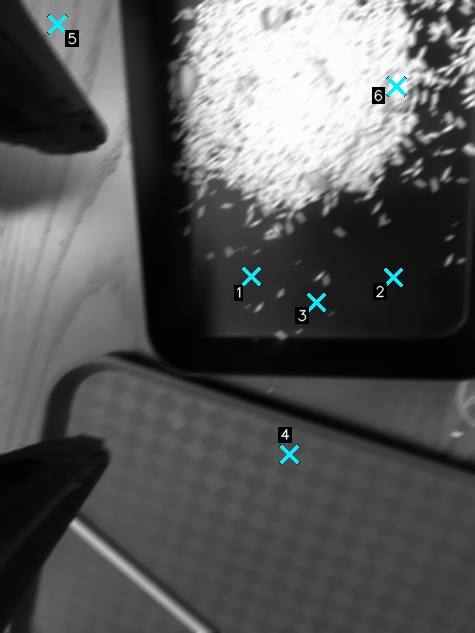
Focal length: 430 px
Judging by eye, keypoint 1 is 26 centimetres from the camera.
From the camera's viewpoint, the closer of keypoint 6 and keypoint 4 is keypoint 6.
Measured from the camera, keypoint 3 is 25 centimetres away.
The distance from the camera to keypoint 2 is 24 centimetres.
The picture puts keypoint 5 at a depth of 24 centimetres.
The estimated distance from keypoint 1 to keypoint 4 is 12 centimetres.
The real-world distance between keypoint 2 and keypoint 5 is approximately 25 centimetres.
